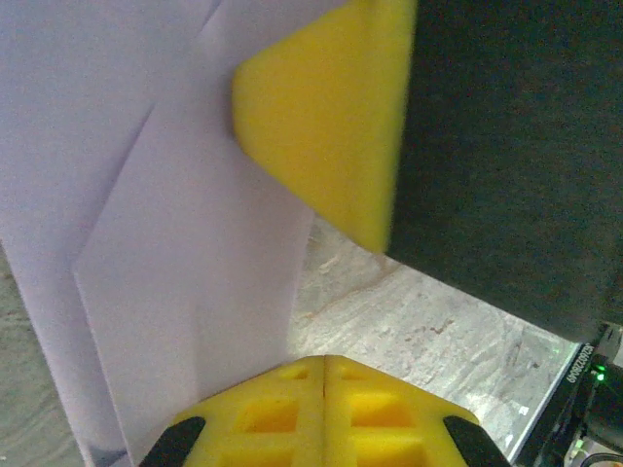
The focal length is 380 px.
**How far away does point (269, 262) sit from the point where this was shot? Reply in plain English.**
Relative to the camera, point (269, 262) sits at a depth of 0.089 meters.

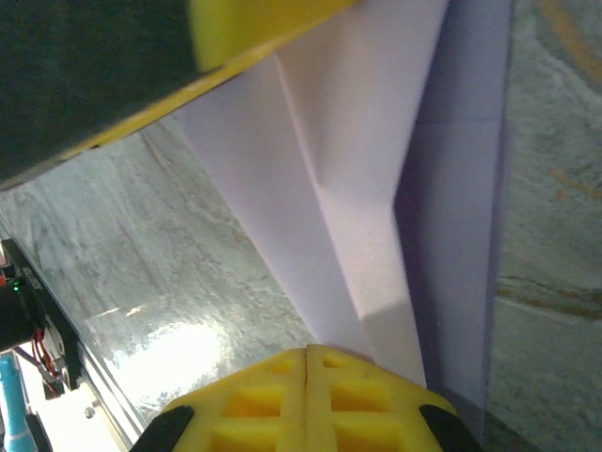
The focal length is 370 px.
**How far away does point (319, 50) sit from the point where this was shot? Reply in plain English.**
Relative to the camera, point (319, 50) sits at a depth of 0.080 meters.

